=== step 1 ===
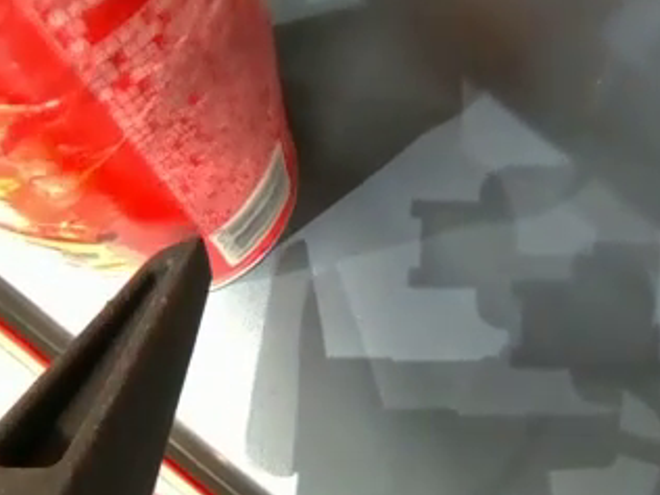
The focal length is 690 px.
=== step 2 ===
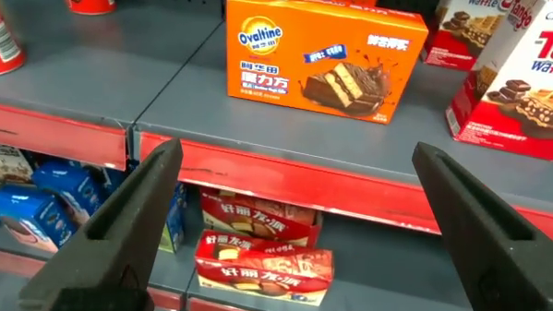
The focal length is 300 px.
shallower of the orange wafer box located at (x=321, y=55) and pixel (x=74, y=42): the orange wafer box located at (x=321, y=55)
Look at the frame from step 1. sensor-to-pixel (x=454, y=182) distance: 21 cm
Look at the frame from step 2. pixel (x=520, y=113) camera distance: 29 cm
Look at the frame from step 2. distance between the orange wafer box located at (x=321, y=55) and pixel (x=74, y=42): 33 cm
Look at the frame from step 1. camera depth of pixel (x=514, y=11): 23 cm
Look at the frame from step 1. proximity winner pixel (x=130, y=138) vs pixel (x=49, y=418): pixel (x=49, y=418)
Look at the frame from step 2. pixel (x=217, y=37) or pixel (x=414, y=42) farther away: pixel (x=217, y=37)
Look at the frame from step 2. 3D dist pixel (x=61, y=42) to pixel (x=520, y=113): 53 cm
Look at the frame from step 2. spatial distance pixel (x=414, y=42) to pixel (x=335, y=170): 13 cm
